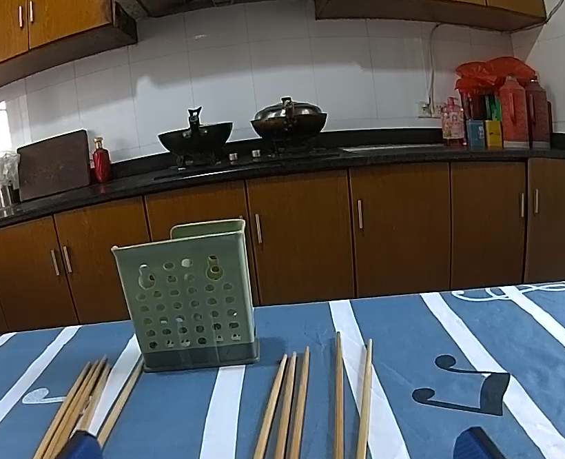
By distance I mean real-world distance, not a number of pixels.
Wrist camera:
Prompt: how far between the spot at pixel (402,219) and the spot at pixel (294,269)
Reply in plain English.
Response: The distance from the spot at pixel (402,219) to the spot at pixel (294,269) is 0.46m.

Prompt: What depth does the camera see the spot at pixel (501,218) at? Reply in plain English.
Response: In camera coordinates, the spot at pixel (501,218) has a depth of 1.63m.

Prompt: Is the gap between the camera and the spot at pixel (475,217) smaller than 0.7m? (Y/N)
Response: N

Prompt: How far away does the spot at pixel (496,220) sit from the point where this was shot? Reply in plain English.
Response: The spot at pixel (496,220) appears at a camera distance of 1.63m.

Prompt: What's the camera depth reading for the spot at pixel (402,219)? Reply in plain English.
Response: From where the picture was taken, the spot at pixel (402,219) is about 1.60m away.

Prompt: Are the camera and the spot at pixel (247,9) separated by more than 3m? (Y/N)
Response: N

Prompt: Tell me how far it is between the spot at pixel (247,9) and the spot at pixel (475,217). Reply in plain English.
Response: The spot at pixel (247,9) and the spot at pixel (475,217) are 1.45m apart.

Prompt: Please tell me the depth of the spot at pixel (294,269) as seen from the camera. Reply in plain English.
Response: Looking through the camera, the spot at pixel (294,269) is about 1.61m away.

